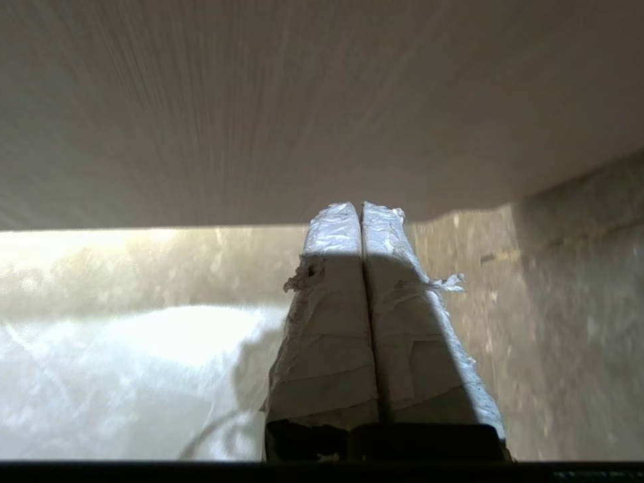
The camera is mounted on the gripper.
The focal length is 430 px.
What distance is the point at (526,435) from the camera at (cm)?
35.5 centimetres
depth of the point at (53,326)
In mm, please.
461 millimetres
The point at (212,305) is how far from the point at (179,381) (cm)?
9.0 centimetres
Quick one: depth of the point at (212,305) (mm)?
500 millimetres
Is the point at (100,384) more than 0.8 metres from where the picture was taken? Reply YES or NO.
NO
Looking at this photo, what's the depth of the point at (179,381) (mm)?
475 millimetres
